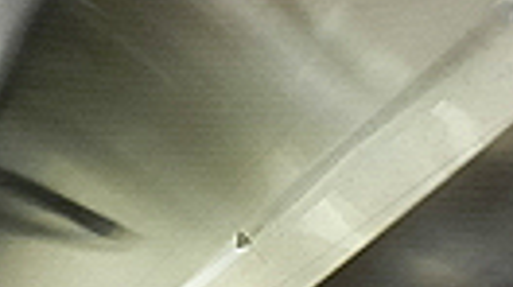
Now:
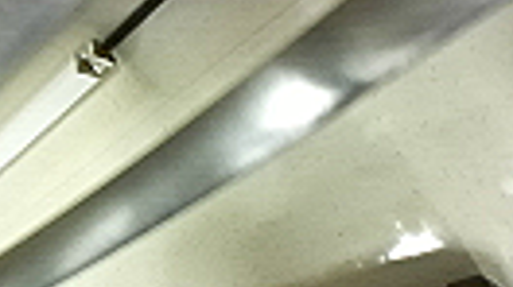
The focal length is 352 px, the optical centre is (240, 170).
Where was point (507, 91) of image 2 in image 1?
out of view
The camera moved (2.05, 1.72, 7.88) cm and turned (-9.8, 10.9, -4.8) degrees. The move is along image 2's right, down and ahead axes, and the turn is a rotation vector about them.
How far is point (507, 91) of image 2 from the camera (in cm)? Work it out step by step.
Match in image 1: out of view, so can't triangulate
Estimated depth ≈ 57.5 cm
